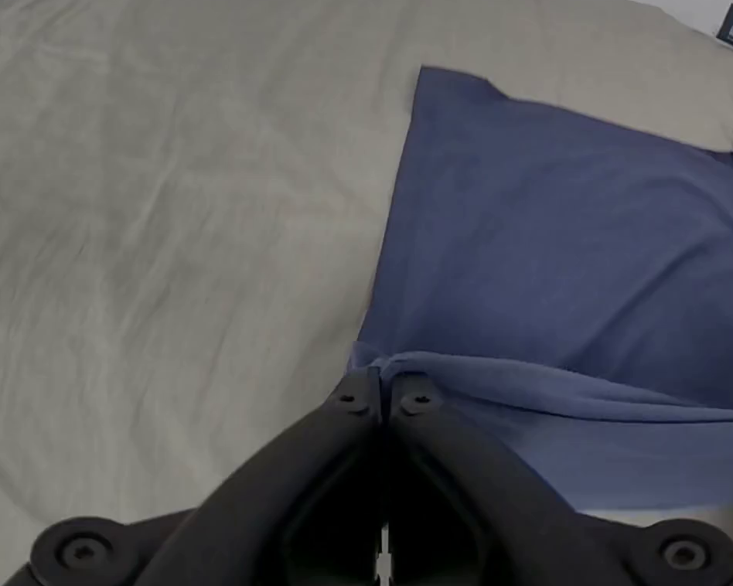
Depth order question: does point [195, 353] come after point [729, 233] going away from the camera?
Answer: No
Work out how far point [195, 353] is from point [339, 422].
Answer: About 0.19 m apart.
Tell me which of point [179, 90] and point [51, 218] sits nearer to the lens.
Answer: Point [51, 218] is closer.
Where along the depth axis is point [100, 439], counting from the camera?
Answer: The camera is 0.22 m from point [100, 439].
